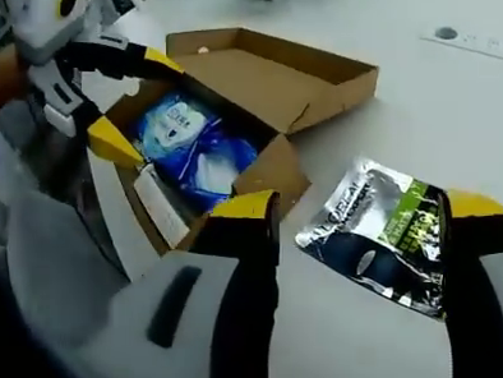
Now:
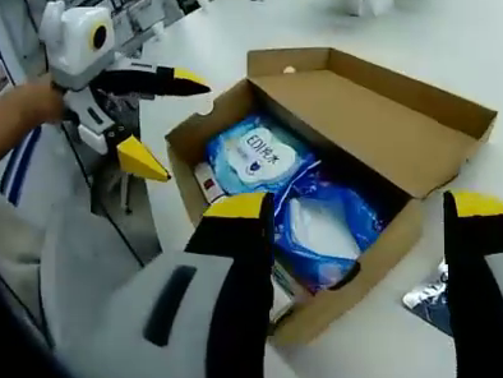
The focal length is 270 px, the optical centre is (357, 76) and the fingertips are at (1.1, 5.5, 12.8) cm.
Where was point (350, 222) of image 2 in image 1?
[239, 165]
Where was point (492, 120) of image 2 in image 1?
[367, 73]
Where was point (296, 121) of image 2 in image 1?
[206, 91]
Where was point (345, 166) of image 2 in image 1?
[237, 119]
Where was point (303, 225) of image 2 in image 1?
[206, 173]
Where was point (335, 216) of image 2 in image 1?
[229, 163]
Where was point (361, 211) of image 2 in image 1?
[251, 156]
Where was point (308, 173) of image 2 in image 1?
[211, 131]
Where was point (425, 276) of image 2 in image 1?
[313, 216]
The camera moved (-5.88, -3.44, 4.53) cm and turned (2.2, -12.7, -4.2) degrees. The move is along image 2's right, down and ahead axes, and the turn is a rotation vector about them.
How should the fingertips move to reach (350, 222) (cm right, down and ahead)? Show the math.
Same point in image 1: (239, 165)
Lens distortion: too large to triangulate
Depth: about 20.4 cm
Right of the camera: about -0.6 cm
Down from the camera: about 12.4 cm
Offset = (right, down, depth) - fingertips = (-0.6, 12.4, 20.4) - (1.1, 5.5, 12.8) = (-1.7, 6.9, 7.6) cm
Between the fingers? no
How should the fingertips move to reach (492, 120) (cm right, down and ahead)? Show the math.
Same point in image 1: (367, 73)
Lens distortion: too large to triangulate
Depth: about 27.2 cm
Right of the camera: about 15.1 cm
Down from the camera: about 5.0 cm
Offset = (right, down, depth) - fingertips = (15.1, 5.0, 27.2) - (1.1, 5.5, 12.8) = (14.0, -0.5, 14.4) cm
Between the fingers? no
